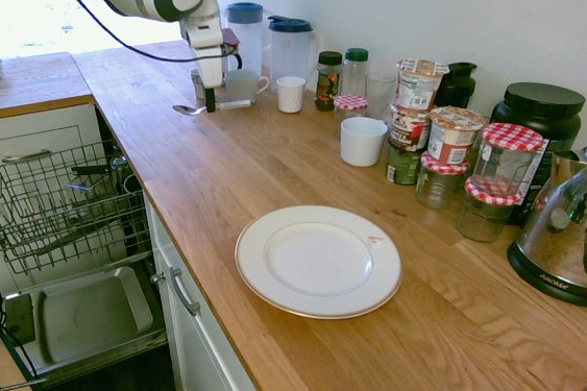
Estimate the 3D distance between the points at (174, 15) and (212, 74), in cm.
13.2
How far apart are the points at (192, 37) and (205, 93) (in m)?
0.16
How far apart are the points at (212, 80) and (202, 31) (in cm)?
9.2
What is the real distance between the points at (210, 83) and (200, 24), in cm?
11.3
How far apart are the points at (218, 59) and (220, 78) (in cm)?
3.7
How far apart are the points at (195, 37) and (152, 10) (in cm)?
9.4
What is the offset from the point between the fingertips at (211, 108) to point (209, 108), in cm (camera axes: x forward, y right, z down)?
-1.2, -0.4, 0.2
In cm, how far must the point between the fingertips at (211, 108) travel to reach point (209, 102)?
2.6
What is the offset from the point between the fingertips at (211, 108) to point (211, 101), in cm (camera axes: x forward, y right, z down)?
-2.5, 0.3, -1.2
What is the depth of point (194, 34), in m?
0.77
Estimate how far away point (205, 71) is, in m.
0.79
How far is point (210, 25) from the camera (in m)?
0.79
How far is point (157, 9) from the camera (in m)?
0.69
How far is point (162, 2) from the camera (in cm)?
68.3
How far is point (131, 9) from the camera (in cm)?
73.1
